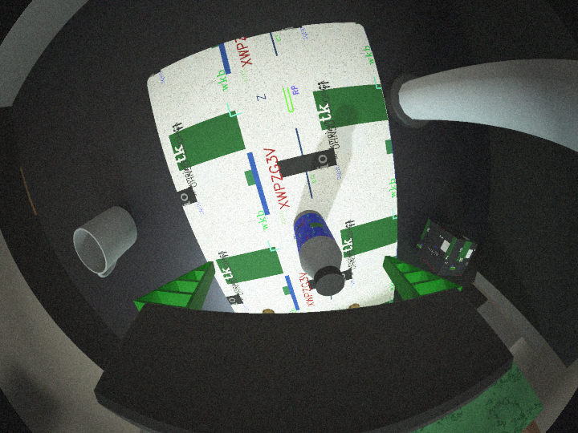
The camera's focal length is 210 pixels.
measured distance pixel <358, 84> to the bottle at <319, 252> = 9.7 in
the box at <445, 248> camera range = 11.4 in
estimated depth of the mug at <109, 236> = 9.5 in
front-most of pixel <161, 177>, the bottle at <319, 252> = The bottle at <319, 252>
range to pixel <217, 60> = 9.0 in
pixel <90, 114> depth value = 8.9 in
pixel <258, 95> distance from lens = 10.1 in
